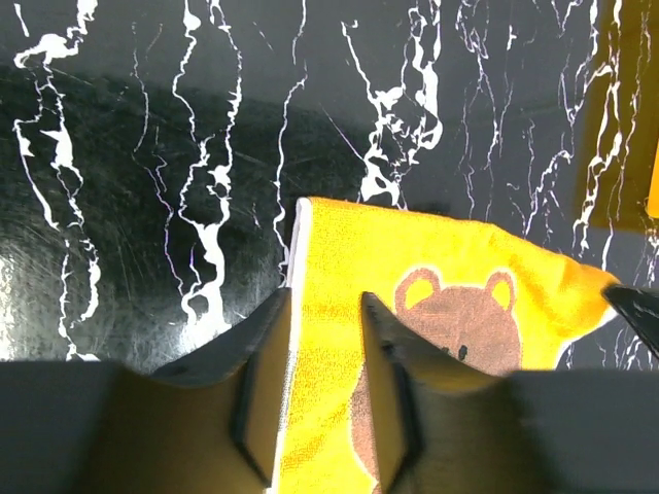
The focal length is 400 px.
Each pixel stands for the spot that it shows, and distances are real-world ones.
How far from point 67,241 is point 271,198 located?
0.093 m

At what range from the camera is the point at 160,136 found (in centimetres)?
18.0

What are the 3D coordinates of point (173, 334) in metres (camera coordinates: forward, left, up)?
(0.193, 0.076, -0.041)

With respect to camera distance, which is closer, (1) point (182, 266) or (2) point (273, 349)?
(2) point (273, 349)

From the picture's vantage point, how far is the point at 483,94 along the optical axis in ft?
0.884

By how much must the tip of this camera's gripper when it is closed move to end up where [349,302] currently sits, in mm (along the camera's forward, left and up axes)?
(79, -12, -10)

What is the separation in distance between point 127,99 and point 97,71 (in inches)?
0.58

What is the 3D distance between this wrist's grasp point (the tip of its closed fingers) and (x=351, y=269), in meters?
0.077

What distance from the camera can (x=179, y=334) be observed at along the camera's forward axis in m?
0.194

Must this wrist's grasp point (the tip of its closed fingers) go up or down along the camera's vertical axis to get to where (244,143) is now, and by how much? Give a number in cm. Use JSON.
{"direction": "up", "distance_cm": 7.2}

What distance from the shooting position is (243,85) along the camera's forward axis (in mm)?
194

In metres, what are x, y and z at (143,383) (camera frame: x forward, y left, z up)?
(0.041, 0.019, -0.014)

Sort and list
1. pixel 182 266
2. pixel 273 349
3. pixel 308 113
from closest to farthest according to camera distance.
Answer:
1. pixel 273 349
2. pixel 182 266
3. pixel 308 113

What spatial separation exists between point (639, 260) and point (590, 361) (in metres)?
0.116

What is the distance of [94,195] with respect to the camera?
17.0 centimetres

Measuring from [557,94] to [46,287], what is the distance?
0.352 metres

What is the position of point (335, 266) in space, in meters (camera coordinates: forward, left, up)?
(0.219, -0.002, -0.008)

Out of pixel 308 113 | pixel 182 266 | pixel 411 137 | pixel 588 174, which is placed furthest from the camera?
pixel 588 174

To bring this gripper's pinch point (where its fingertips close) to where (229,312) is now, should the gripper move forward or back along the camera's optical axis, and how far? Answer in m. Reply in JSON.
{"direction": "forward", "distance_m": 0.056}

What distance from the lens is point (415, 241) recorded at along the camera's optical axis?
240 mm

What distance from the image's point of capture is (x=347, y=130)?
0.224 m

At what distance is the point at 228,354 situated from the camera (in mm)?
85

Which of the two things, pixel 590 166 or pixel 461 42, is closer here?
pixel 461 42

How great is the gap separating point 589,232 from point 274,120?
0.980ft

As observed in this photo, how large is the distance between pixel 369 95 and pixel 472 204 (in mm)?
107

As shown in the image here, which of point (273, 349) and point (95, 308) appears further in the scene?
point (95, 308)

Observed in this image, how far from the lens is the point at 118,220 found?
17.6cm
